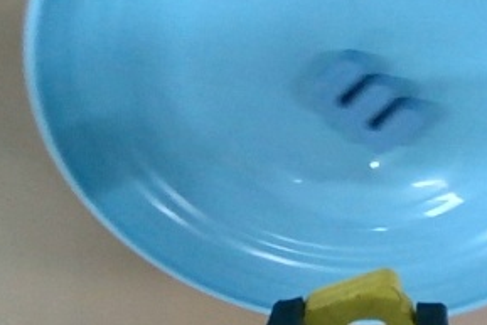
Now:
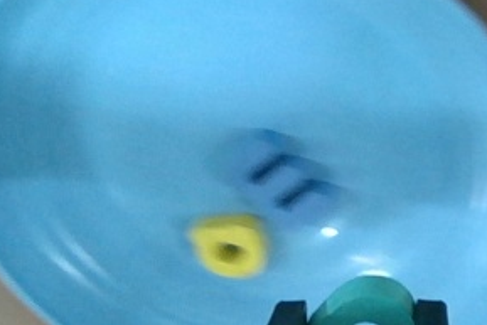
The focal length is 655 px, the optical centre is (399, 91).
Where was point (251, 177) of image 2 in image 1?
[339, 101]
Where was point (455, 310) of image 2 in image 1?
out of view
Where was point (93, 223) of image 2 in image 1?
[183, 163]
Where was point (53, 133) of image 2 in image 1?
[135, 75]
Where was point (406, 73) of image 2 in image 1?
out of view
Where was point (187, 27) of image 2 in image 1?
out of view
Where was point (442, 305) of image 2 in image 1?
on the gripper
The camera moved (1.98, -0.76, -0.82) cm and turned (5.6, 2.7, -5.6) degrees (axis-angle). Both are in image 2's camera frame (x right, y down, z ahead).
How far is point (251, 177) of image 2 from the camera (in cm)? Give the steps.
Same point in image 1: (339, 101)
Lens distortion: small
Without the rotation = (339, 101) rotated by (-5.6, -2.7, 5.6) degrees = (303, 158)
Parallax in x = 303 - 251 = 52 px
Pixels from centre = 303 - 399 = -96 px
Depth = (focal length × move right - pixels from centre × move ahead) / parallax = (655 × 1.98 - (-96) × (-0.82)) / 52 = (1296.9 - 78.72) / 52 = 1218.18 / 52 = 23.4 cm
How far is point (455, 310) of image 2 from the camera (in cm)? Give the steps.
Same point in image 1: out of view, so can't triangulate
Depth ≈ 24.2 cm
